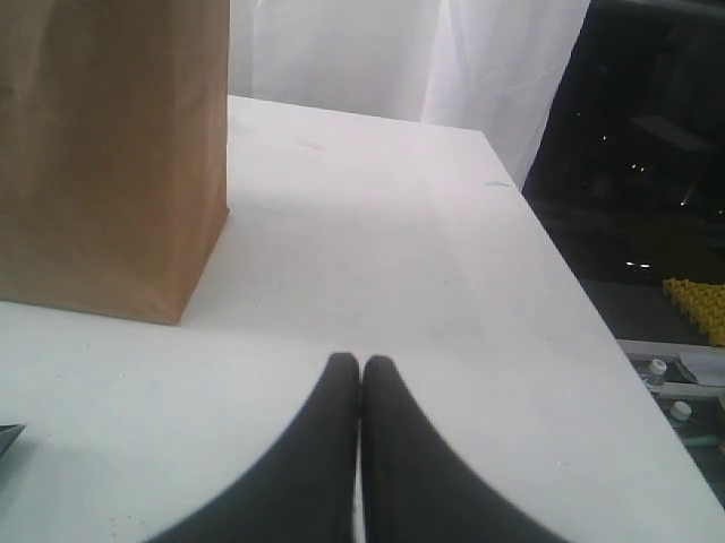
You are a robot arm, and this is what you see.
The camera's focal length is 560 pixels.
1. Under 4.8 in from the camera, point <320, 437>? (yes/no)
Yes
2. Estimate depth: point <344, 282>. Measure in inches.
17 in
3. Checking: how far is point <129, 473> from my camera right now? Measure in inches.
11 in
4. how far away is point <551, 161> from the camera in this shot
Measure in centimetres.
208 cm
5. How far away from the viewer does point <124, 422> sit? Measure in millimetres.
302 mm
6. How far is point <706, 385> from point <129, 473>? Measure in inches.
60 in
